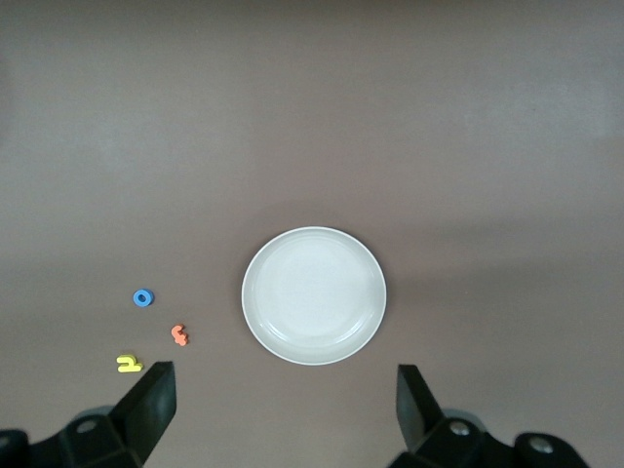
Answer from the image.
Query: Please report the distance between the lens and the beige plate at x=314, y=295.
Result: Roughly 53.8 cm.
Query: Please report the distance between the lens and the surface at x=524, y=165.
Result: Roughly 50.9 cm.
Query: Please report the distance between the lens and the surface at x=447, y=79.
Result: Roughly 48.9 cm.
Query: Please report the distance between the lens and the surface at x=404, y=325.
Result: Roughly 54.8 cm.
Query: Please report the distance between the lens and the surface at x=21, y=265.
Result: Roughly 52.9 cm.
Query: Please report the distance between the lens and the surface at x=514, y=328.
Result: Roughly 54.8 cm.
